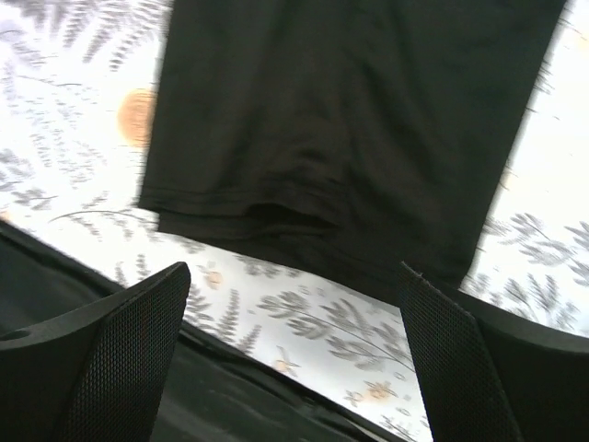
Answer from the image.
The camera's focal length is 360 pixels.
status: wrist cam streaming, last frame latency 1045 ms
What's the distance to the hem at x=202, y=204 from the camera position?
228 millimetres
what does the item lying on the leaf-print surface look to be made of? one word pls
Fabric
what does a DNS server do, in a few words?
Translates domain names to IP addresses
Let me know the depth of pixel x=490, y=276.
204 millimetres
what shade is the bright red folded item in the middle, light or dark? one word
Dark
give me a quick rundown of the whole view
A dark piece of cloth, possibly a garment, lies on a white surface printed with grey leaves and small orange flowers. Its lower edge is partly raised, showing another layer underneath. Two dark, ridged gripper fingers reach in from the bottom corners, and more dark material runs along the lower left.
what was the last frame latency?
1045 ms
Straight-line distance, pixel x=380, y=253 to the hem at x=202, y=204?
113 millimetres
